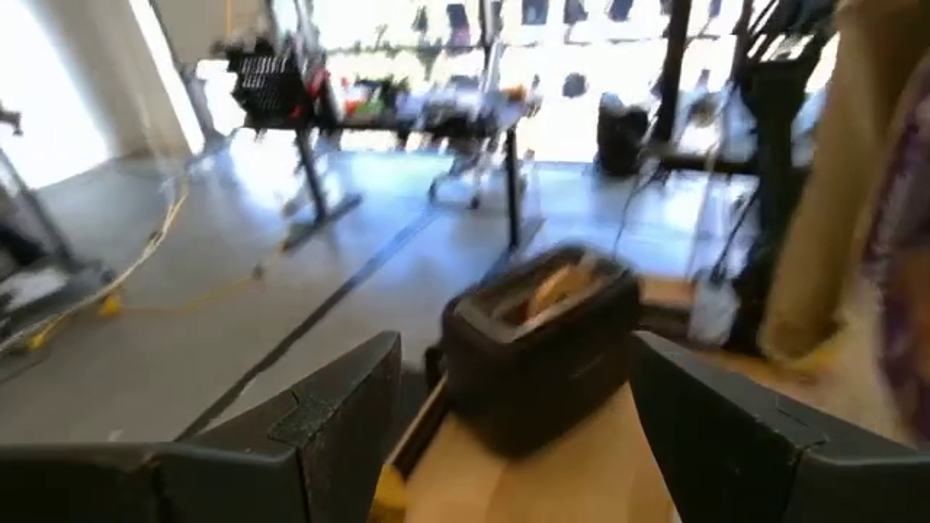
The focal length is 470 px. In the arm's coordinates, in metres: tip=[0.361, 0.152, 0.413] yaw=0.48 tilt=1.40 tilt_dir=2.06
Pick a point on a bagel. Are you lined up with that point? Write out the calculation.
Bagel: pixel (560, 285)
Spot straight below the gripper: below the picture
Offset right in the picture ~ 0.073 m
Offset up in the picture ~ 0.370 m
Picture right, in the arm's axes = (cos(yaw), sin(yaw)) = (cos(0.48), sin(0.48)) = (0.887, 0.462)
Picture up, in the arm's axes = (-sin(yaw), cos(yaw)) = (-0.462, 0.887)
Move = offset right * picture right + offset up * picture up = 0.073 * (0.887, 0.462) + 0.370 * (-0.462, 0.887) = (-0.106, 0.362) m
New position = tip + move = (0.361, 0.152) + (-0.106, 0.362) = (0.255, 0.514) m
Distance to move = sqrt((-0.106)**2 + 0.362**2) = 0.377 m
Lined up (within 0.02 m)? 0.377 >= 0.02, so no
